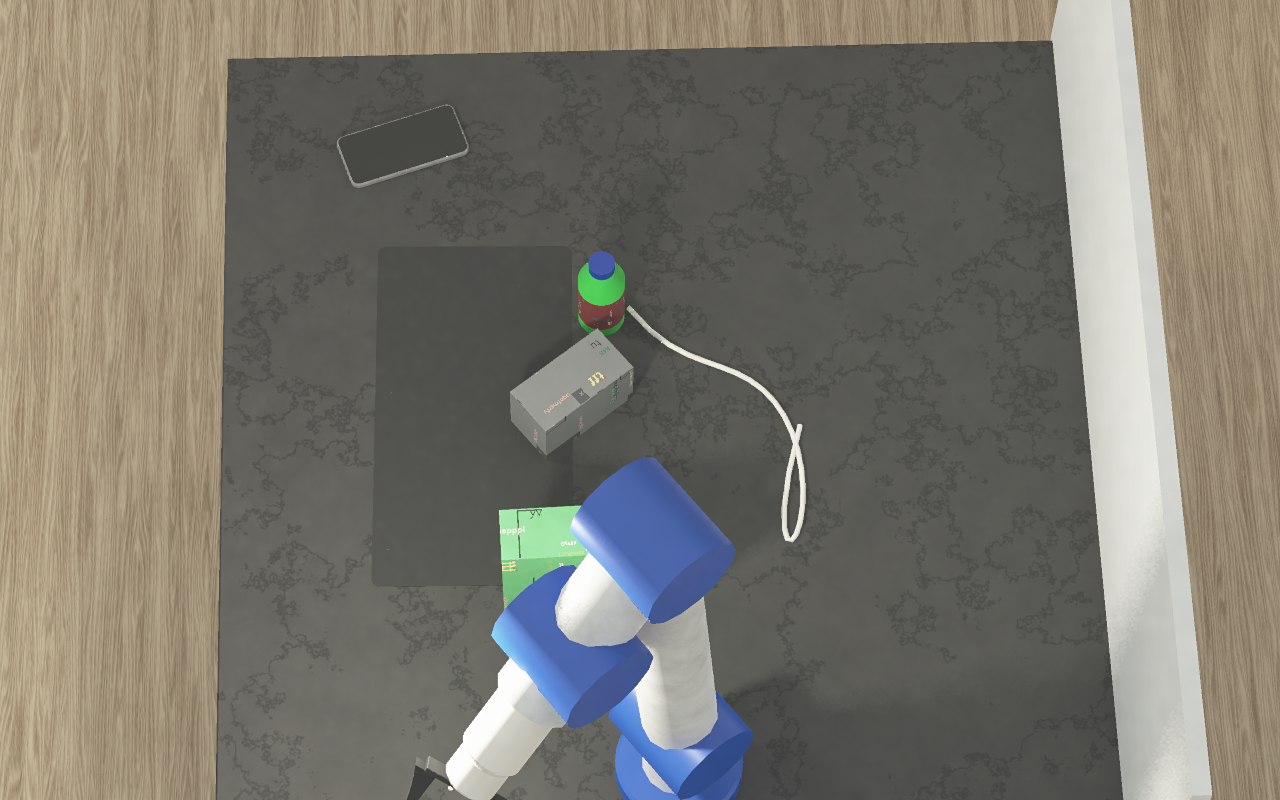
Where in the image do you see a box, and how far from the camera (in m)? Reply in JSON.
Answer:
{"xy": [571, 393], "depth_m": 4.334}

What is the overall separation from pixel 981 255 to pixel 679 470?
449mm

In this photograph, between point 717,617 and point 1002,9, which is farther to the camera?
point 1002,9

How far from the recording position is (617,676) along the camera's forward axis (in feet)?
11.957

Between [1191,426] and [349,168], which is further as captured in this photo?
[1191,426]

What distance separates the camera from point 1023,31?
543.3 centimetres

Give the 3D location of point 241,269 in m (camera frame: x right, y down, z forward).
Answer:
(-0.462, -0.151, 4.485)

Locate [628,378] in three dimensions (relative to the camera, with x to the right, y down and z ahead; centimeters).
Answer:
(-1.3, -2.4, 436.6)

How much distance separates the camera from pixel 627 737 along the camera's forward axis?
4090mm

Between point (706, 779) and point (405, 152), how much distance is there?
0.896 meters

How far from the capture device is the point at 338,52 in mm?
5405

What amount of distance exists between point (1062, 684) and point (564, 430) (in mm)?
623

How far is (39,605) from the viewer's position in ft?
16.503

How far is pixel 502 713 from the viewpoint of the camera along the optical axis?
12.109 feet

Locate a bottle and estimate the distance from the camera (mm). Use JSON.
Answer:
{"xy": [601, 294], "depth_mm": 4368}

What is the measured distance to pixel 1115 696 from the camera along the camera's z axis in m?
4.249

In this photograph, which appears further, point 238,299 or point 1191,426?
point 1191,426

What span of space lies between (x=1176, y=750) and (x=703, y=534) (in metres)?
0.603

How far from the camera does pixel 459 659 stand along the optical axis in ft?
14.019
